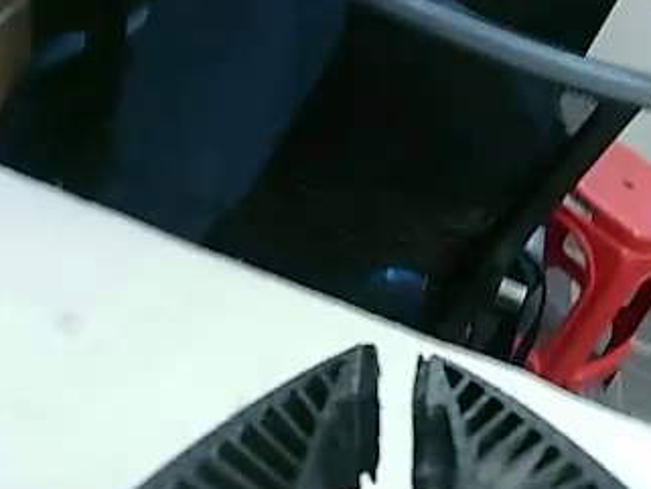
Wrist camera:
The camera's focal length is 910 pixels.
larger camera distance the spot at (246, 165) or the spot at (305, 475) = the spot at (246, 165)
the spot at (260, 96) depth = 63.2 cm
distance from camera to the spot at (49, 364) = 52.1 cm
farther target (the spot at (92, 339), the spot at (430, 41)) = the spot at (430, 41)
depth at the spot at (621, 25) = 251.1 cm
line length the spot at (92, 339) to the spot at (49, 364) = 2.9 cm
